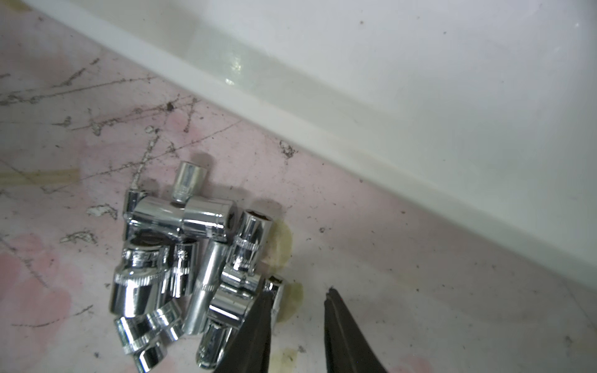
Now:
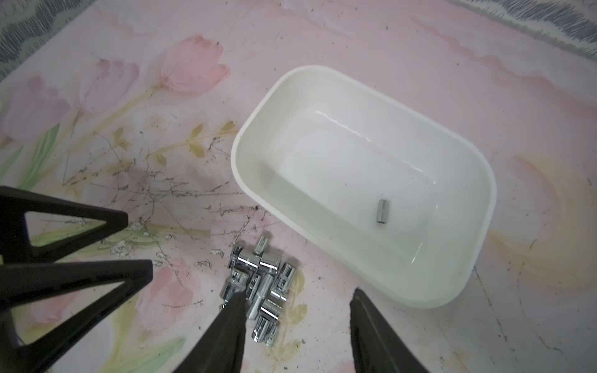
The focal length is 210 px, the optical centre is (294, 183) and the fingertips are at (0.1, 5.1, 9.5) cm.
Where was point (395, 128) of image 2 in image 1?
out of view
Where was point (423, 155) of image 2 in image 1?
out of view
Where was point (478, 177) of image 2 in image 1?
out of view
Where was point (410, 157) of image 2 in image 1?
out of view
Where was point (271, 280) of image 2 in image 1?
[222, 251]
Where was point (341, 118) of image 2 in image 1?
out of view
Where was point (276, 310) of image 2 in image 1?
[240, 304]
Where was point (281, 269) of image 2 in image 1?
[236, 227]
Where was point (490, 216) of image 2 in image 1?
out of view
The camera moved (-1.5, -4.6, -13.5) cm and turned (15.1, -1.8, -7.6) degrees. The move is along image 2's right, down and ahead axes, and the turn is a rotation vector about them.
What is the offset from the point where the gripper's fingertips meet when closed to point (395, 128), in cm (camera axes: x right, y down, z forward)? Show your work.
Match in image 1: out of view, so can't triangulate
Estimated depth ≈ 24.5 cm
Right of the camera ≈ 11.8 cm
Down from the camera ≈ -6.0 cm
From the fingertips = (right, down, depth) - fingertips = (11.8, -6.0, 24.5) - (0.1, 5.1, 9.5) = (11.7, -11.1, 15.0) cm
Would closing now pinch that exact spot? no
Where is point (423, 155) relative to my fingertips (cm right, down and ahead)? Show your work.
Match in image 1: out of view, so can't triangulate
Estimated depth ≈ 25.3 cm
Right of the camera ≈ 15.5 cm
Down from the camera ≈ -3.1 cm
From the fingertips = (right, down, depth) - fingertips = (15.5, -3.1, 25.3) - (0.1, 5.1, 9.5) = (15.4, -8.2, 15.8) cm
Would closing now pinch that exact spot? no
